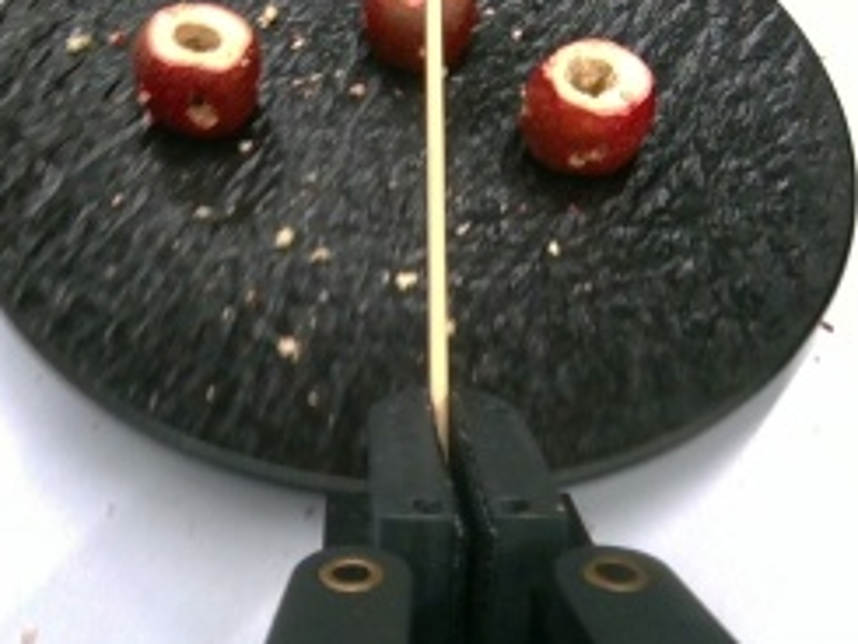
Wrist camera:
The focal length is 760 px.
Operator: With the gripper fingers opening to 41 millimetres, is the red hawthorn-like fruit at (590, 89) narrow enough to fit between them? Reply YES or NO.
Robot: YES
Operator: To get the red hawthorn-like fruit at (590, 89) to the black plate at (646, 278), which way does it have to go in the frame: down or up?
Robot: down
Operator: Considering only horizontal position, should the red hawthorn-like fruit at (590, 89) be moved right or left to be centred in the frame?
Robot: left
